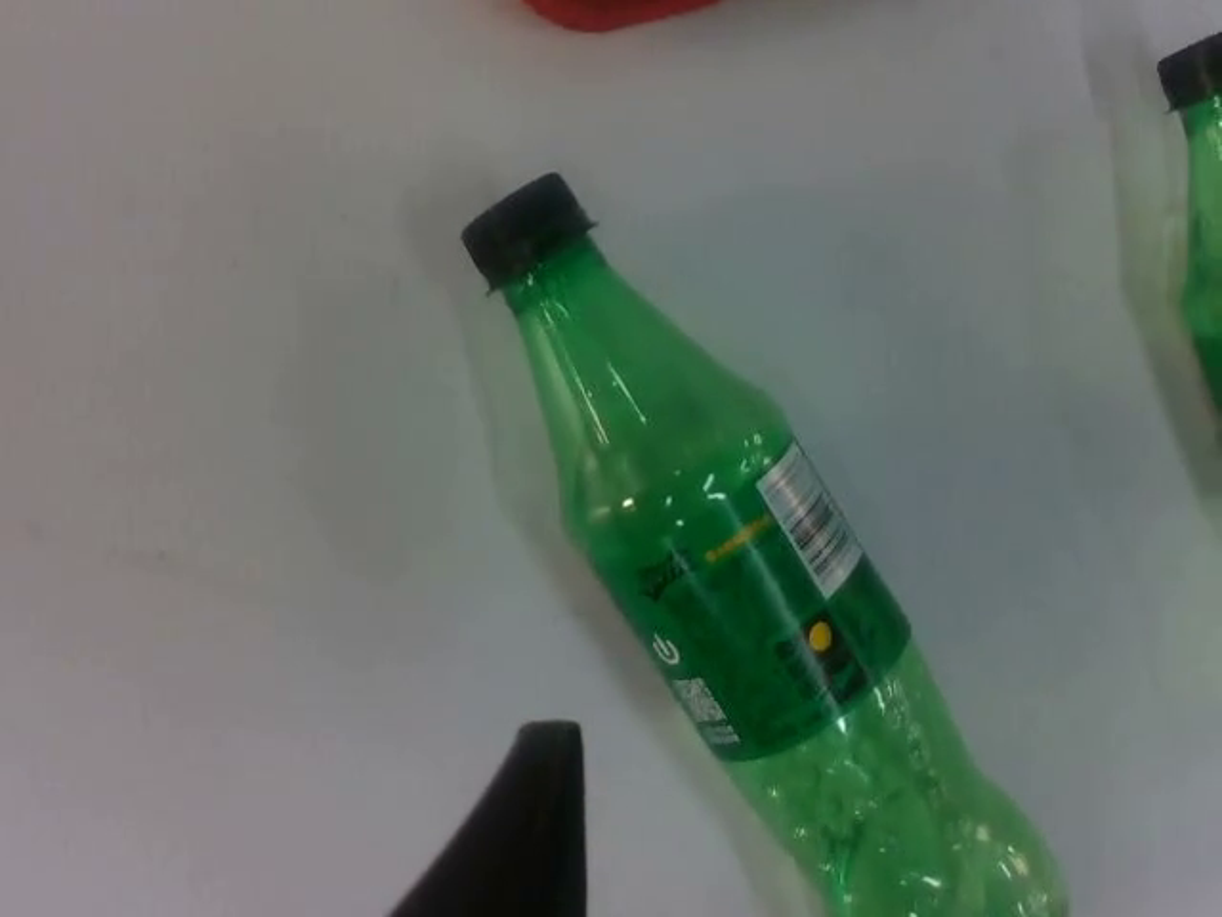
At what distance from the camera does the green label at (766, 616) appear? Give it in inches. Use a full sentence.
Looking through the camera, the green label at (766, 616) is about 10.7 inches away.
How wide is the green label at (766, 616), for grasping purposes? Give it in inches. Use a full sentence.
The green label at (766, 616) has a width of 2.2 inches.
